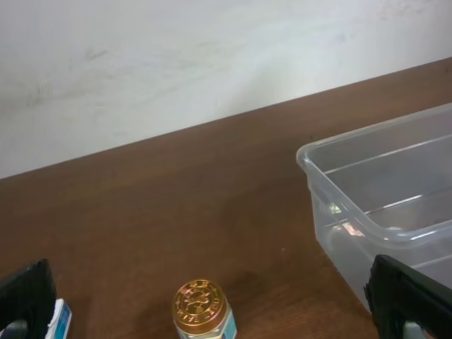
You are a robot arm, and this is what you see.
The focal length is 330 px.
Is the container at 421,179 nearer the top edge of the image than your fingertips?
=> yes
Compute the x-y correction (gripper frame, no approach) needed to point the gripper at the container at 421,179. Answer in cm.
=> 21.6 centimeters right, 9.5 centimeters down
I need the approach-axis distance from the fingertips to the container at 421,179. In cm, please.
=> 22.5 centimeters
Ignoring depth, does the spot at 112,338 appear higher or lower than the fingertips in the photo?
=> lower
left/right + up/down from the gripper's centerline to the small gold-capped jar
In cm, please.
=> 0.7 centimeters left, 11.8 centimeters down
